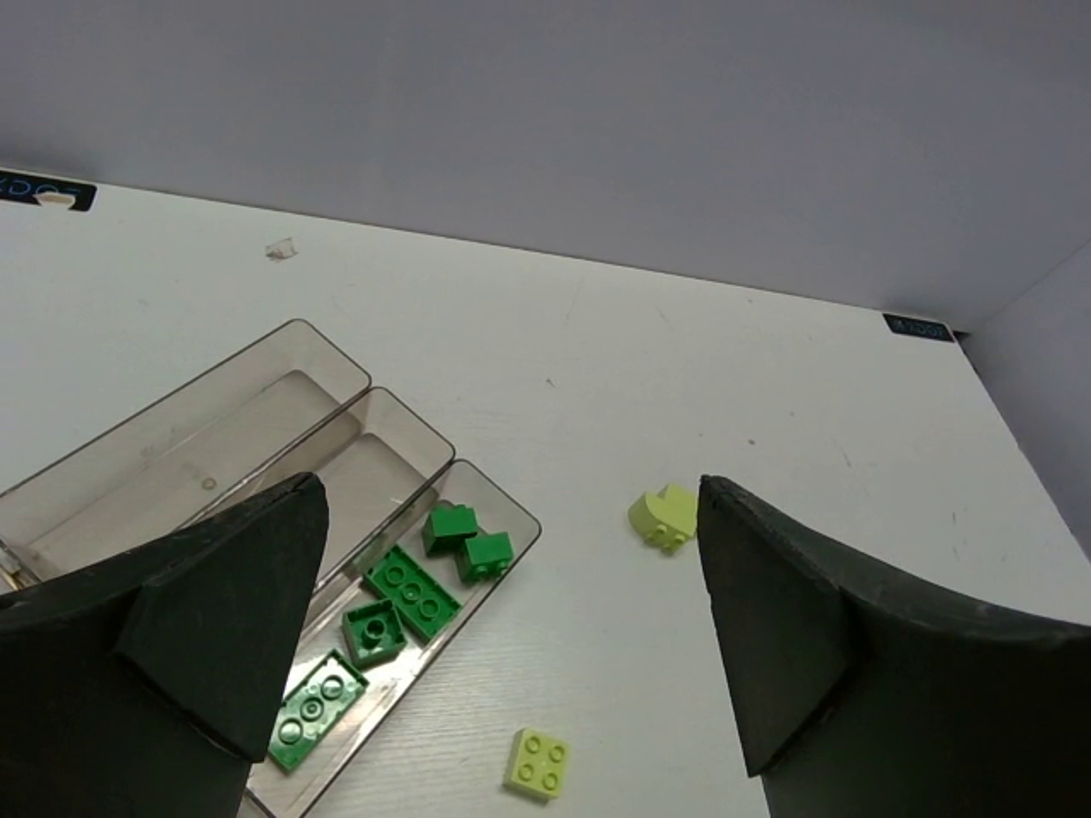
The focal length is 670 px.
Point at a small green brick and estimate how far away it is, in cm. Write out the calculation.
Pixel: (449, 524)
Edges: (424, 532), (476, 527)
Size in the image = sqrt((476 - 424)^2 + (532 - 527)^2) = 52 px
Actual size ≈ 3.6 cm
Depth = focal length * actual size / size in the image = 670 * 3.6 / 52 = 46.4 cm
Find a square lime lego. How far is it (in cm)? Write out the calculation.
Pixel: (539, 757)
Edges: (510, 757), (564, 770)
Size in the image = sqrt((564 - 510)^2 + (770 - 757)^2) = 56 px
Actual size ≈ 3.5 cm
Depth = focal length * actual size / size in the image = 670 * 3.5 / 56 = 41.9 cm
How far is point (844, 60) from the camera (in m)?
0.557
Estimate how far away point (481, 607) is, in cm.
47.1
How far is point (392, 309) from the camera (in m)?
0.594
